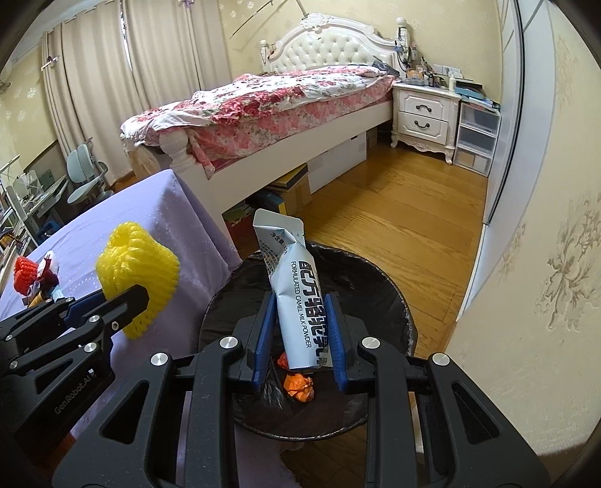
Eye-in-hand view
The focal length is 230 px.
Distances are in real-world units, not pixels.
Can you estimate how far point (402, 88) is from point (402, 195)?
35.3 in
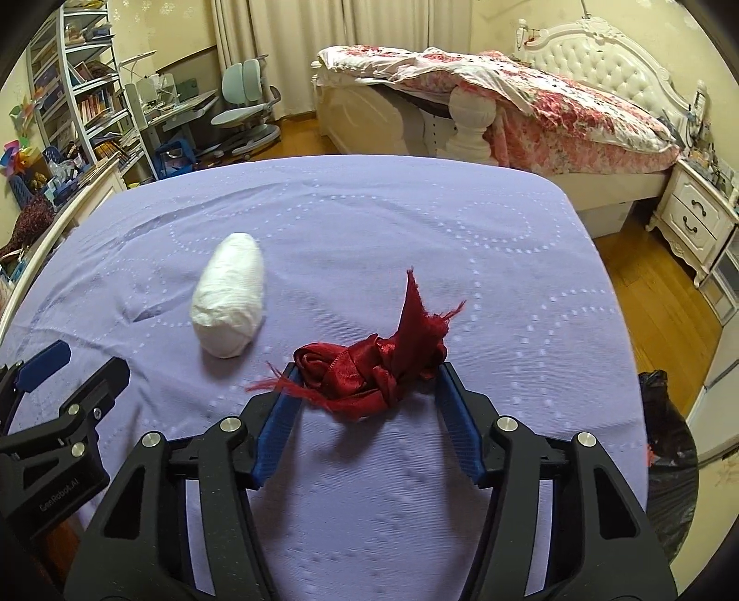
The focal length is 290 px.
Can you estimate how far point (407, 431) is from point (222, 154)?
96.2 in
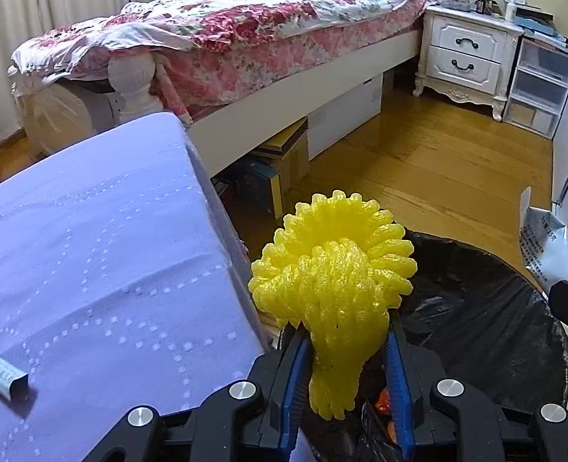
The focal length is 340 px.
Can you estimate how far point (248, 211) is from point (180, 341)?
38.7 in
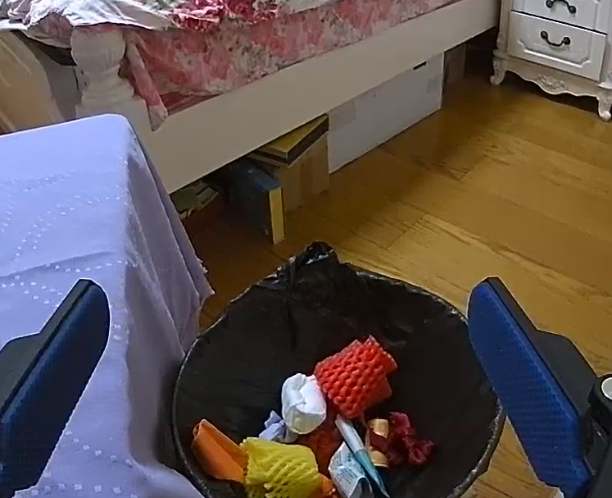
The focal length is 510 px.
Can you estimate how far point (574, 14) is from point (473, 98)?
20.7 in
